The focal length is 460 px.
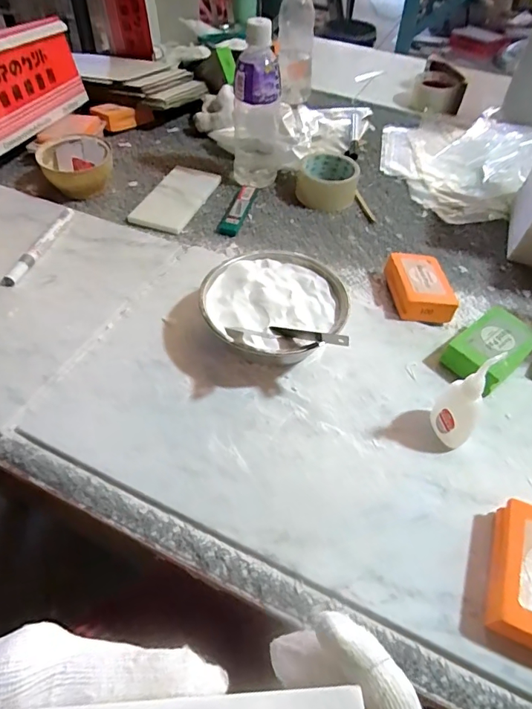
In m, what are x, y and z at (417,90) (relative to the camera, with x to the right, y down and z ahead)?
(0.298, -0.521, 0.898)

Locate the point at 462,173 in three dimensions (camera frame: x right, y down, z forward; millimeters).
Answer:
(318, -293, 736)

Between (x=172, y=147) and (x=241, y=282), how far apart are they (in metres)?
0.422

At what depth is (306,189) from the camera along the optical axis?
0.665 metres

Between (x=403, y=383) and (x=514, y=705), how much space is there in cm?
25.9

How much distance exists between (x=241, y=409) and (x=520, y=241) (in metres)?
0.445

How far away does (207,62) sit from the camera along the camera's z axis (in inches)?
31.38

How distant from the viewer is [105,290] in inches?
20.50

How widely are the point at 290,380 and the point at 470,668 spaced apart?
0.262m

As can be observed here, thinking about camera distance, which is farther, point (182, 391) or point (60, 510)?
point (60, 510)

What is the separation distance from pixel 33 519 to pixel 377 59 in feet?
4.898

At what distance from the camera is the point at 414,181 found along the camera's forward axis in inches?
28.61

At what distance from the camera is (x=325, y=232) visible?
63.2 centimetres

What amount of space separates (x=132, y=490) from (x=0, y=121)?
23.44 inches

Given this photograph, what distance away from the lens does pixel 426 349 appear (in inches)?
19.32

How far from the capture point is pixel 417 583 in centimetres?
33.9

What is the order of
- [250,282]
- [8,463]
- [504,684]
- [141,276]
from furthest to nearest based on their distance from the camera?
[141,276], [250,282], [8,463], [504,684]

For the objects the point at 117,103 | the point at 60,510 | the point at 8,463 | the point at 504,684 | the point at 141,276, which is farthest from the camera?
the point at 60,510

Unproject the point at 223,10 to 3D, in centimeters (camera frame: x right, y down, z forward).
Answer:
(-9.5, -76.3, 101.0)

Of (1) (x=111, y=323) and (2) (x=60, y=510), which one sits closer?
(1) (x=111, y=323)

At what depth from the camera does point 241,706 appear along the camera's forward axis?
0.186 metres

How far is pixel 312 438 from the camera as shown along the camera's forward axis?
414 mm
